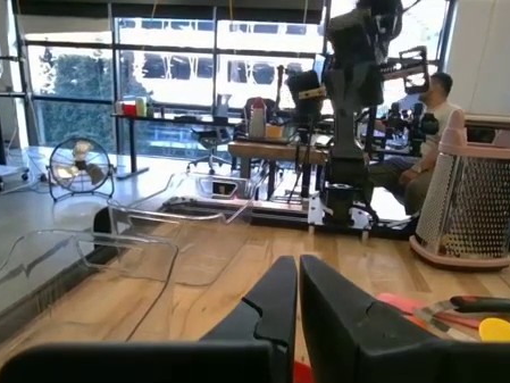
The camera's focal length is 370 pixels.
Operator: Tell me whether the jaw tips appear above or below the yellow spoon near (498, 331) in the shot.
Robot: In the shot, the jaw tips are above the yellow spoon near (498, 331).
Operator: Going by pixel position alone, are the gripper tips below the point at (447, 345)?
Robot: No.
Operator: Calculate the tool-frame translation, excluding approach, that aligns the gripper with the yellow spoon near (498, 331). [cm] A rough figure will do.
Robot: Shift 24 cm right and 20 cm down.
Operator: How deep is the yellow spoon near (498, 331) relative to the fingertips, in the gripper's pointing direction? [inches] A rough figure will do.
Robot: I'd say 9 in.
